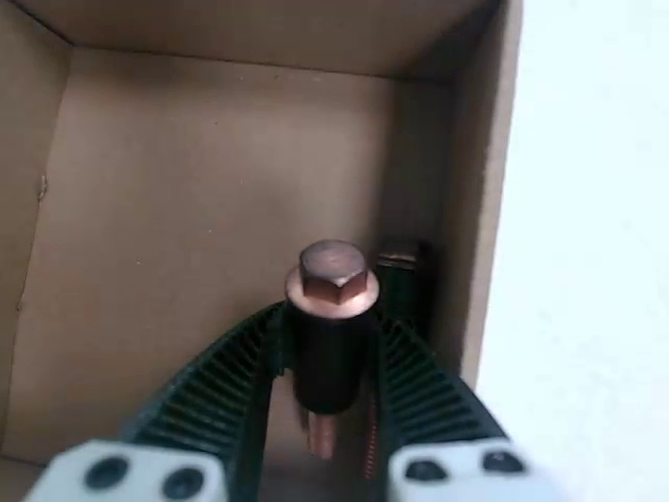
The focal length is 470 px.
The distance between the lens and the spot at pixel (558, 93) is 16.0 cm.
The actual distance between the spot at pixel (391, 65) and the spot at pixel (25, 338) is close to 16.1 cm.
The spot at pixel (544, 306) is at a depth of 15.5 cm.
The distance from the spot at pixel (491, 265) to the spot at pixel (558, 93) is 8.3 cm.
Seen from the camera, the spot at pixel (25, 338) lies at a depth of 17.1 cm.
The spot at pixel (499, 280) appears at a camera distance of 15.7 cm.
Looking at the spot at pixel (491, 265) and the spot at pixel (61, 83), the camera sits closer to the spot at pixel (491, 265).
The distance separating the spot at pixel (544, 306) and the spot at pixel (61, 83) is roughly 19.0 cm.
